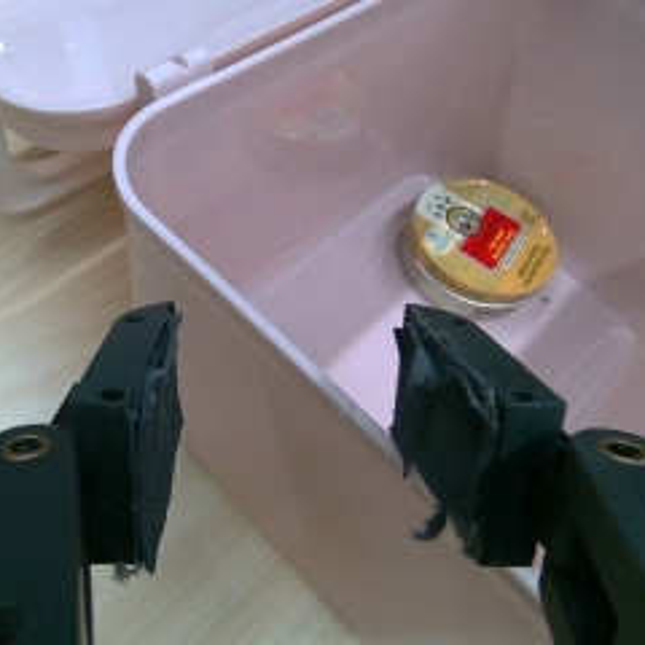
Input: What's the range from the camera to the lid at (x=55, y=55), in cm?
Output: 20.3
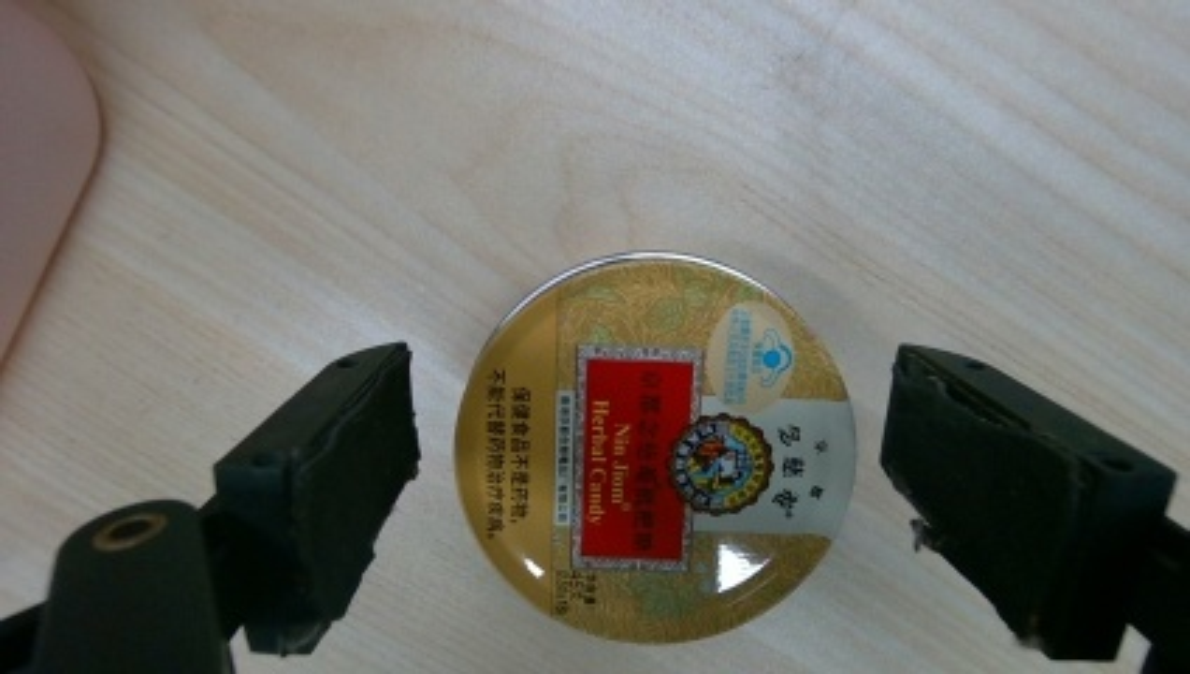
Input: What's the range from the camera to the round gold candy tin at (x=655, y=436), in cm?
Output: 10.5
